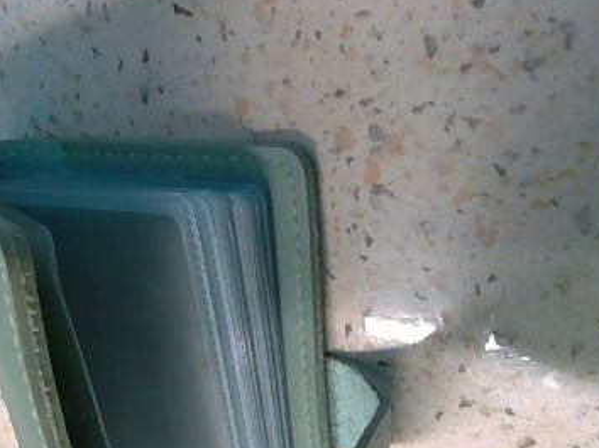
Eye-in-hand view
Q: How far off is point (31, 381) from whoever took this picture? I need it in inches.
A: 4.1 inches
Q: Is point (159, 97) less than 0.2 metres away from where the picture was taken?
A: yes
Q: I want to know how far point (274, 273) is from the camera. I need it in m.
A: 0.120 metres
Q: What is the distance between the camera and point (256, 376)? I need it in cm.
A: 12.1 centimetres
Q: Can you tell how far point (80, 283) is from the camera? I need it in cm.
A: 13.0 centimetres
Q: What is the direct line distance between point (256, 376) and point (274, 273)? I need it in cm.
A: 2.0 centimetres
